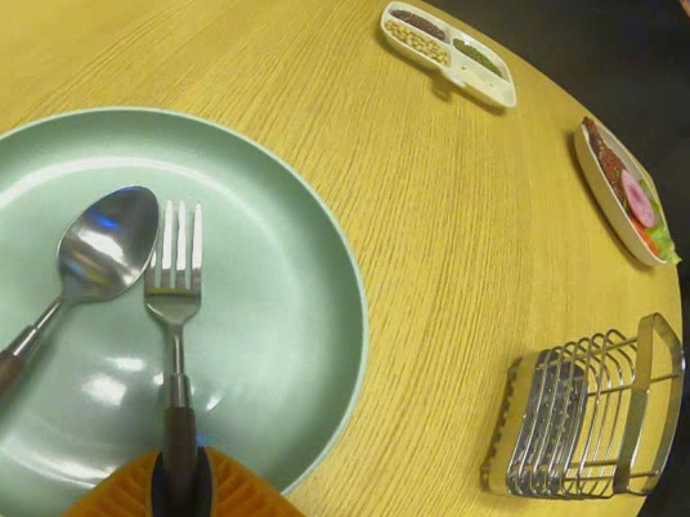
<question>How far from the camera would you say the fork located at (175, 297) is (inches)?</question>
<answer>6.6 in</answer>
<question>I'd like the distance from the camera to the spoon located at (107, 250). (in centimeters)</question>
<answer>15.7 cm</answer>
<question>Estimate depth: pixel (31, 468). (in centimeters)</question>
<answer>11.0 cm</answer>
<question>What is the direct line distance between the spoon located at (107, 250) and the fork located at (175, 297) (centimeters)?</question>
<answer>3.8 cm</answer>
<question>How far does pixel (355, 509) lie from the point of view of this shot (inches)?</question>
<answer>6.7 in</answer>
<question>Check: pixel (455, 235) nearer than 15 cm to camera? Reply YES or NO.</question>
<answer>NO</answer>
